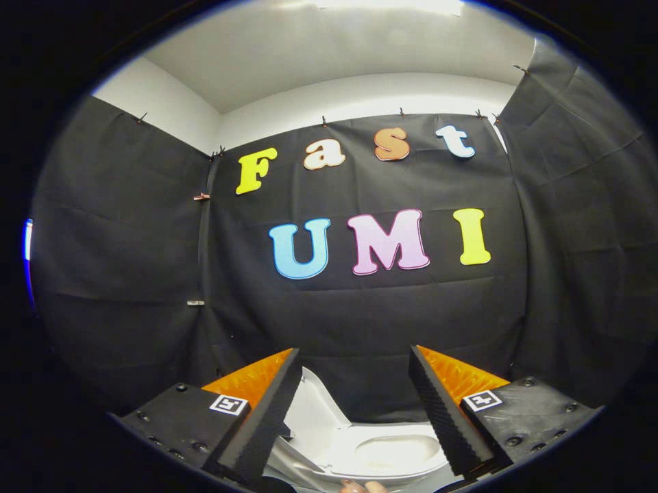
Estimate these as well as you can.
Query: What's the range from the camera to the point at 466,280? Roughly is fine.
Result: 84 cm
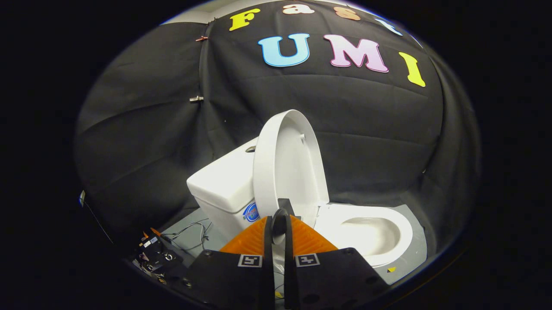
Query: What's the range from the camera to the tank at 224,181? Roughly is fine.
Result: 19 cm
